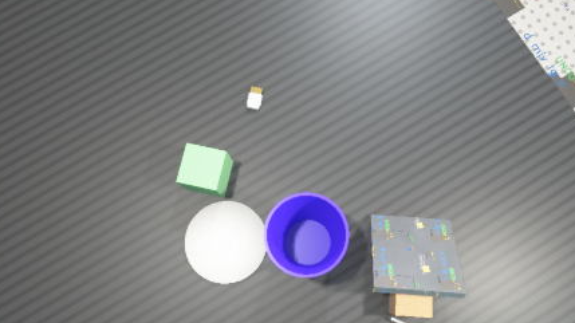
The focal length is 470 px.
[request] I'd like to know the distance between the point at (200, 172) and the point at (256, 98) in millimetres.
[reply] 126
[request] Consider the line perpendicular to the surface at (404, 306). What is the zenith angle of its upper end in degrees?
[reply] 0
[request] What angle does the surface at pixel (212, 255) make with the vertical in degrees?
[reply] 90
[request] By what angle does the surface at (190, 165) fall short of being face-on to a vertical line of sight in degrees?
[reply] 0
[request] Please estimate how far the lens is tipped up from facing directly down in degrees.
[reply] 15
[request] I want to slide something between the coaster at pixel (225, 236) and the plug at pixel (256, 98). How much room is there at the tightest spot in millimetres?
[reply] 122
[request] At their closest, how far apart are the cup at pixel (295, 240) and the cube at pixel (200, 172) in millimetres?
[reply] 81
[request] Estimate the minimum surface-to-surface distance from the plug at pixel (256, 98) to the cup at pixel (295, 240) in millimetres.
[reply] 148
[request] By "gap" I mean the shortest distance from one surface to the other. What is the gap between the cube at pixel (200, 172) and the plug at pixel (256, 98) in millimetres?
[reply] 72
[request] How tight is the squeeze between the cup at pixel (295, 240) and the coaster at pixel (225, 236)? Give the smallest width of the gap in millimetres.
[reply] 19
